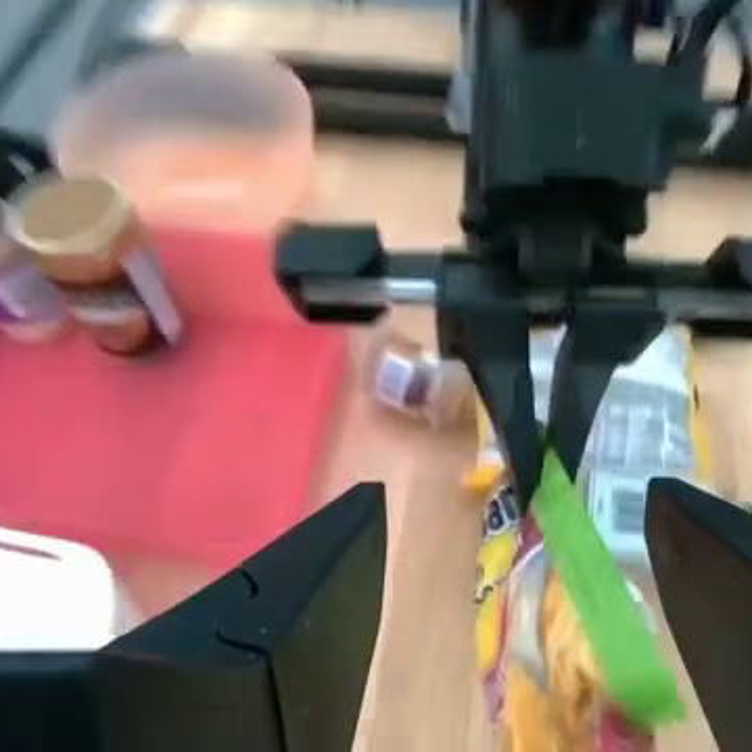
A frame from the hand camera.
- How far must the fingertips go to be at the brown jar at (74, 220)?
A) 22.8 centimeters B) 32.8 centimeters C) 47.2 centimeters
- B
